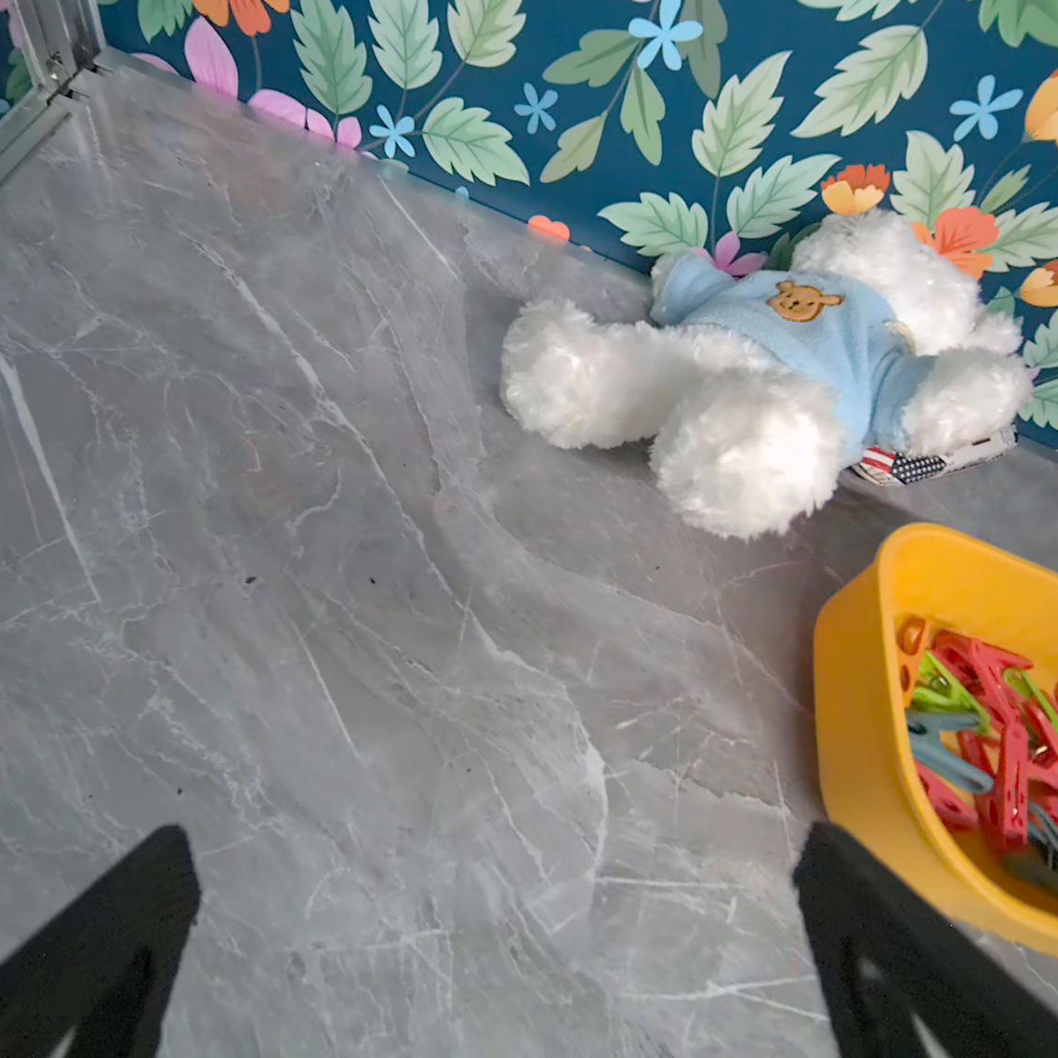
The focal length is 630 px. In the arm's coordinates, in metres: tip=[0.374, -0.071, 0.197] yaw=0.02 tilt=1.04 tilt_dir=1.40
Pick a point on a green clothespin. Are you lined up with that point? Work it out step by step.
Green clothespin: pixel (1024, 688)
Where the gripper would land if it went straight down: (370, 889)
Error right in the image ~ 0.357 m
Error up in the image ~ 0.093 m
Image right, in the arm's axes = (cos(yaw), sin(yaw)) = (cos(0.02), sin(0.02)) = (1.000, 0.020)
Image up, in the arm's axes = (-sin(yaw), cos(yaw)) = (-0.020, 1.000)
Move = error right * image right + error up * image up = 0.357 * (1.000, 0.020) + 0.093 * (-0.020, 1.000) = (0.355, 0.100) m
Goal = tip + move = (0.374, -0.071) + (0.355, 0.100) = (0.729, 0.029) m
Length of the move = sqrt(0.355**2 + 0.100**2) = 0.369 m
Lined up (within 0.02 m)? 0.369 >= 0.02, so no
